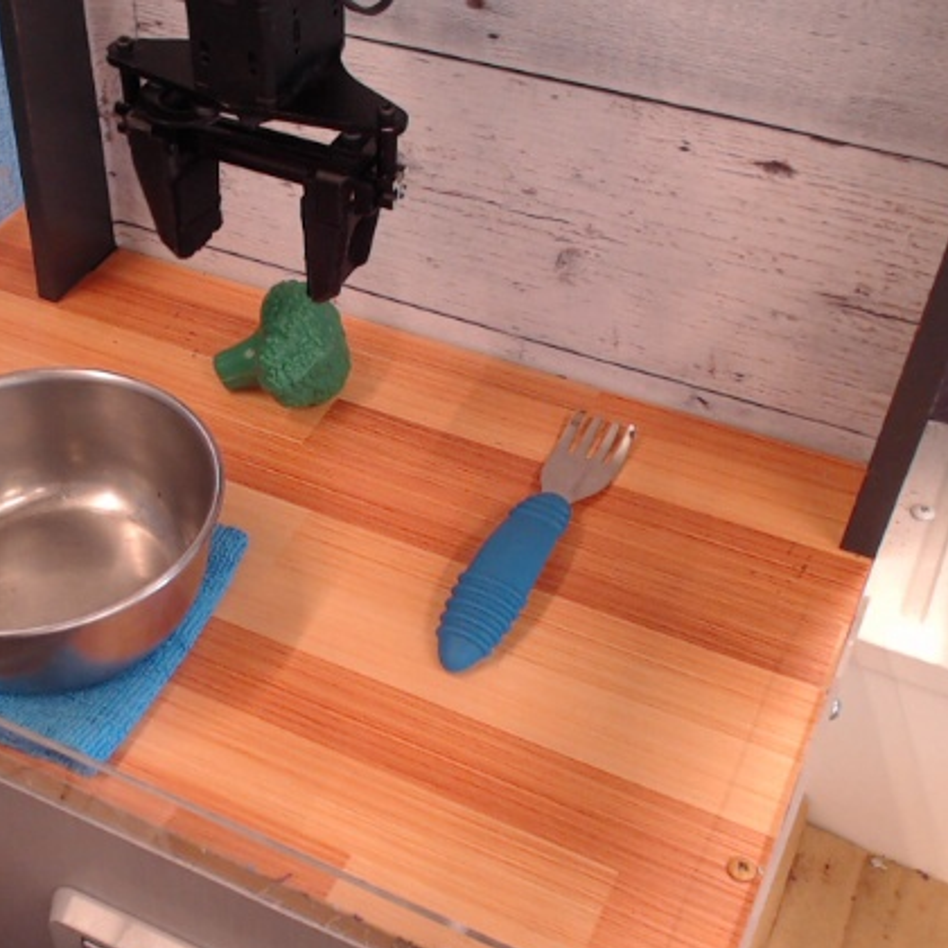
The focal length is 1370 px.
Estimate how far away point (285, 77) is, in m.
0.41
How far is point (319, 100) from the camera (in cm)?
40.8
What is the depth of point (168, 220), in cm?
45.7
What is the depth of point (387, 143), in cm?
40.4
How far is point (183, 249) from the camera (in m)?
0.47
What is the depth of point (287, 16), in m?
0.39
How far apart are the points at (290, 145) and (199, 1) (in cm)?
5.3
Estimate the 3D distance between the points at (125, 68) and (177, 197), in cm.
4.3
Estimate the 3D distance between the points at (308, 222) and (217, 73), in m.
0.05
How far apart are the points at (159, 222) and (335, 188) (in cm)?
7.8
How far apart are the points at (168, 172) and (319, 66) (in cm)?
5.9
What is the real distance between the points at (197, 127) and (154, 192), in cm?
2.8
